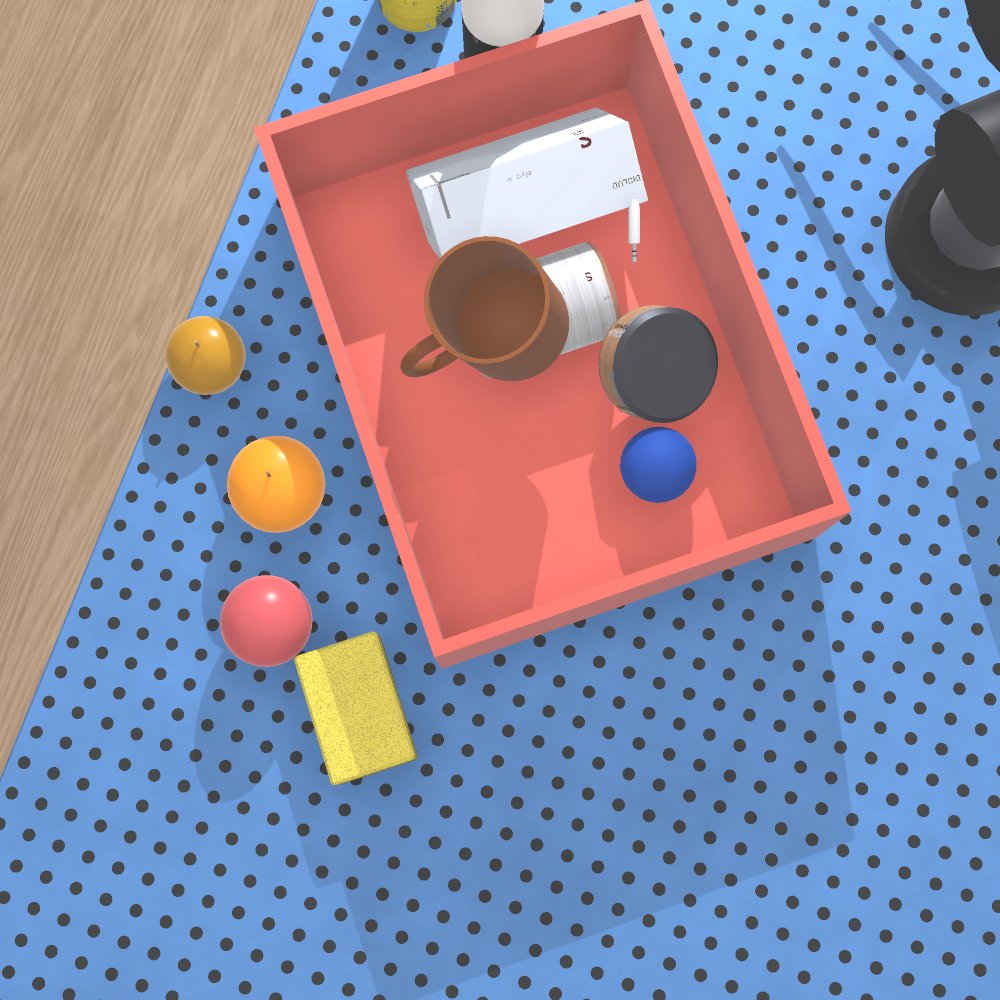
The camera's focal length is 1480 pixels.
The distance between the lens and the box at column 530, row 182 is 1.064 m.
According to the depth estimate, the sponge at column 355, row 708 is 1.063 m from the camera.
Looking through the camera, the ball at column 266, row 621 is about 1.048 m away.
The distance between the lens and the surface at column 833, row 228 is 1.168 m.
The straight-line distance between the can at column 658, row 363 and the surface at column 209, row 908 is 0.514 m.
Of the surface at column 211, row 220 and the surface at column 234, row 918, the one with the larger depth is the surface at column 211, row 220.
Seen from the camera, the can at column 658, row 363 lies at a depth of 1.077 m.
